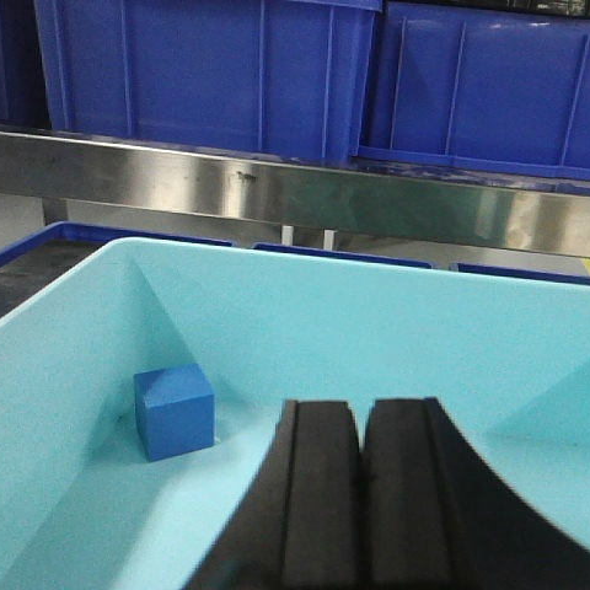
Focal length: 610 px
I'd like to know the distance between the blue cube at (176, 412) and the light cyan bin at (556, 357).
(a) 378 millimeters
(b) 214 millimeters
b
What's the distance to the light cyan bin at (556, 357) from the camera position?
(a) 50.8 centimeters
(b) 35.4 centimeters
b
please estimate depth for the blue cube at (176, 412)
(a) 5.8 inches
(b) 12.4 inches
b
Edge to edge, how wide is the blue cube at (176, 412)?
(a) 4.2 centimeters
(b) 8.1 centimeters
a
